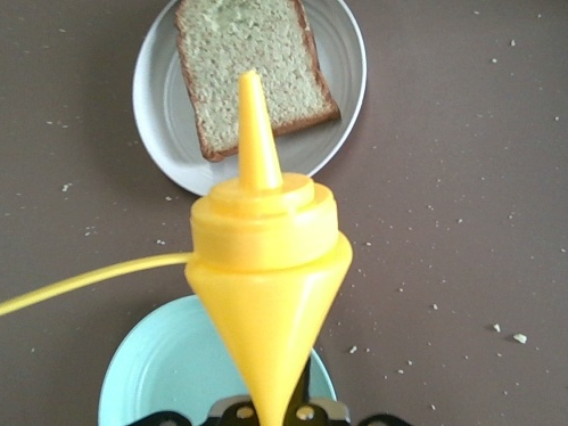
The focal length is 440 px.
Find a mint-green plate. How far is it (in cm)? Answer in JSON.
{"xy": [172, 363], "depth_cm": 36.7}
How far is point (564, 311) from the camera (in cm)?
31.5
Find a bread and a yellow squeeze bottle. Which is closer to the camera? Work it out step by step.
Bread: pixel (240, 22), depth ~ 35.2 cm
Yellow squeeze bottle: pixel (268, 264), depth ~ 10.9 cm
Comparison: 10.9 < 35.2
Answer: yellow squeeze bottle
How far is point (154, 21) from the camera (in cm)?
40.5
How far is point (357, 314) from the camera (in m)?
0.345
